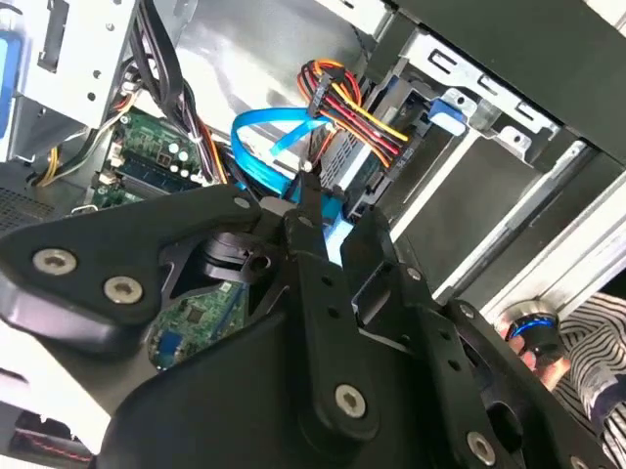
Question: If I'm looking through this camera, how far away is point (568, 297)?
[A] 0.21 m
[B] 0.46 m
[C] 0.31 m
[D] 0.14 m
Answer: B

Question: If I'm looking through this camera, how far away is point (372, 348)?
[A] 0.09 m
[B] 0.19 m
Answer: A

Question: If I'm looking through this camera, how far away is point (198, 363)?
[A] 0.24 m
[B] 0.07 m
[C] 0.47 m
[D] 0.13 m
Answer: B

